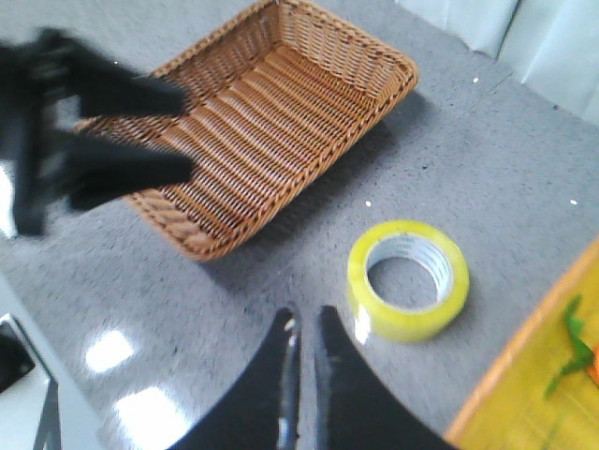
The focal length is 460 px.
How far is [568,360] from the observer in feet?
1.264

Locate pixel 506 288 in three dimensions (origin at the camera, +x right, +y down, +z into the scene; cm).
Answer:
(20.2, 7.2, 45.8)

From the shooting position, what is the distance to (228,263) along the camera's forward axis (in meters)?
0.483

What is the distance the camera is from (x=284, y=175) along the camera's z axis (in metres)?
0.525

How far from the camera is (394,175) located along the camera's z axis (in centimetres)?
53.2

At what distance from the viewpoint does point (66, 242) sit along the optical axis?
0.506 m

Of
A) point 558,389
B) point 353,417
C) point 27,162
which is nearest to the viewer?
point 353,417

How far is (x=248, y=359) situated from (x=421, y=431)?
1.280ft

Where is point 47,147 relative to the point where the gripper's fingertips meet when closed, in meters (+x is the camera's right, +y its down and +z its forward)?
(-0.123, -0.064, 0.104)

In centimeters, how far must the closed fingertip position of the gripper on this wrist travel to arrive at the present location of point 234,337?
34.5

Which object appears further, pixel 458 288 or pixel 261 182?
pixel 261 182

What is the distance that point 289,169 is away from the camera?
1.738 feet

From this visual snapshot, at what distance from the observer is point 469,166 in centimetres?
53.5

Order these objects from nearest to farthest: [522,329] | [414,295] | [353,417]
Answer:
[353,417]
[522,329]
[414,295]

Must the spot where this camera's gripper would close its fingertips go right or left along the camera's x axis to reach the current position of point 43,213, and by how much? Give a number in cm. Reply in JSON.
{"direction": "left", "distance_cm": 12.0}

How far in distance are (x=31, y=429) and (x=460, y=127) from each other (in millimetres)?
574

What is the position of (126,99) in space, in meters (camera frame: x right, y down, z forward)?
(-0.109, -0.071, 0.285)

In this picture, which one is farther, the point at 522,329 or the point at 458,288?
the point at 458,288

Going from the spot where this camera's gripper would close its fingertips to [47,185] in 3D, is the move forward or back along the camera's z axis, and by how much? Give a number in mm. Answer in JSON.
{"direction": "forward", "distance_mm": 99}

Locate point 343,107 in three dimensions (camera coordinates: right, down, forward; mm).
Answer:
(51, -135, 573)

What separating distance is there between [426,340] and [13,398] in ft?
1.403

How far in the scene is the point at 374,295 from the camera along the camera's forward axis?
16.24 inches

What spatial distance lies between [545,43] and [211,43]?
0.389 m

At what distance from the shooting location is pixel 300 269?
478mm

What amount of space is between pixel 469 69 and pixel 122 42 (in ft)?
1.603

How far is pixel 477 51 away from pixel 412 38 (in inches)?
3.53

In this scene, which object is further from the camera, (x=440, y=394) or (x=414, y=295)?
(x=414, y=295)
